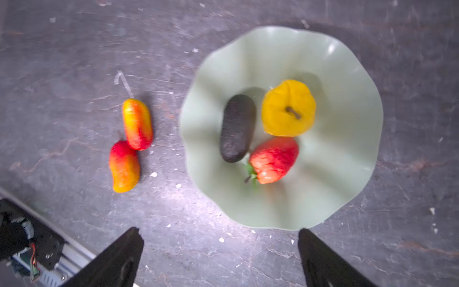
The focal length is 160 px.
**Question:** Held up as a printed transparency and seen from its printed side, which side of the long red-and-yellow fruit located at [136, 114] would the black oval fruit located at [239, 113] be on, right or left?
A: right
B: left
**Answer:** A

**Question:** To stop the long red-and-yellow fruit located at [136, 114] from being pushed sideways into the black oval fruit located at [239, 113], which side of the long red-and-yellow fruit located at [136, 114] should a stopper go on, left or right, as the camera sees it?
A: right
B: left
**Answer:** A

**Question:** Reading the photo row by row from the top, which of the red strawberry located at [273, 157] or the black oval fruit located at [239, 113] would you reach first?
A: the black oval fruit
B: the red strawberry
**Answer:** A

